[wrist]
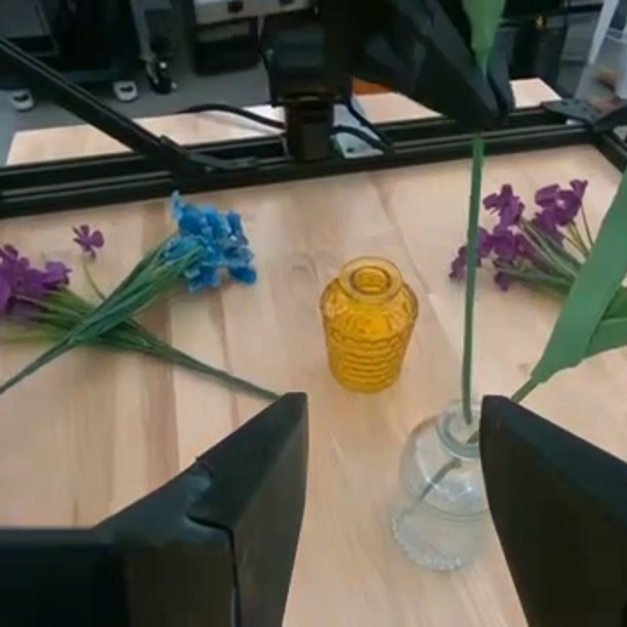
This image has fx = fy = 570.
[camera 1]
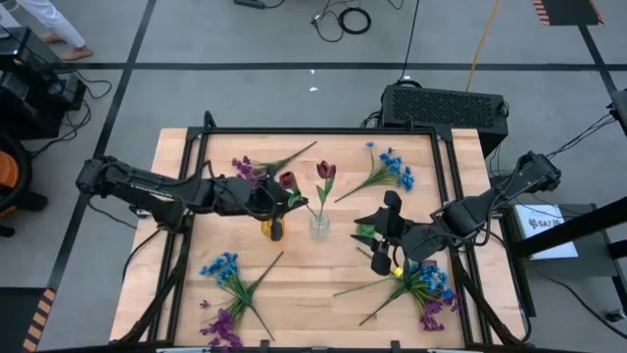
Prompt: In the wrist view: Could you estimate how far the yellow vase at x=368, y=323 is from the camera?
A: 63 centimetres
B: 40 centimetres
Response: B

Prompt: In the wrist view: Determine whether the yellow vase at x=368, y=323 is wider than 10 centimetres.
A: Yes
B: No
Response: B

